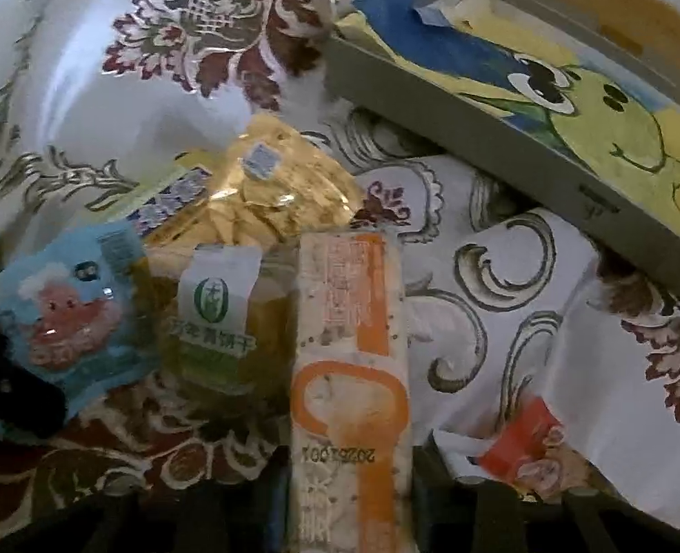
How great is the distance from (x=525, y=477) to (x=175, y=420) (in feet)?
0.47

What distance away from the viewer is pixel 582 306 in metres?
0.24

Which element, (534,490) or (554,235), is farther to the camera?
(554,235)

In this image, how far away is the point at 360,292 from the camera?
0.511ft

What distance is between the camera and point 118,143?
0.833 feet

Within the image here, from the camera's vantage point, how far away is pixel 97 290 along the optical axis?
184 mm

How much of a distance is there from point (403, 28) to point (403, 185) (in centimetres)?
13.6

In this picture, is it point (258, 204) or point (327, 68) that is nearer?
point (258, 204)

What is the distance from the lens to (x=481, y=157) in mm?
266

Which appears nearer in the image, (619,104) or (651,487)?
(651,487)

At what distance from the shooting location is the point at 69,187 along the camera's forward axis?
0.779ft

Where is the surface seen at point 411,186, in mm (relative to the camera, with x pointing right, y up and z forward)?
(38, 49, 273)

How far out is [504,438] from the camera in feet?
0.68

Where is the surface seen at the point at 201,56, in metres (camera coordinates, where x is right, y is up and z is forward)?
(-0.084, 0.136, 0.288)

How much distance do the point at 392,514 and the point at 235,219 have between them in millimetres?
143

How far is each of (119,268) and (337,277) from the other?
94 millimetres

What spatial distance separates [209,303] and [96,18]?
0.21 m

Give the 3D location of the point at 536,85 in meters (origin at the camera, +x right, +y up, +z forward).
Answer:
(0.149, 0.150, 0.358)

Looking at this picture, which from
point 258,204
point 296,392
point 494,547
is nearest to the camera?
point 494,547

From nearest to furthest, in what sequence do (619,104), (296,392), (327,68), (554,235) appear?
(296,392) < (554,235) < (327,68) < (619,104)

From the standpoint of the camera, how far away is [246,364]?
0.567 feet

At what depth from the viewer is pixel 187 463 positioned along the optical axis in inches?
6.97

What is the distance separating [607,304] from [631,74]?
28.5 cm
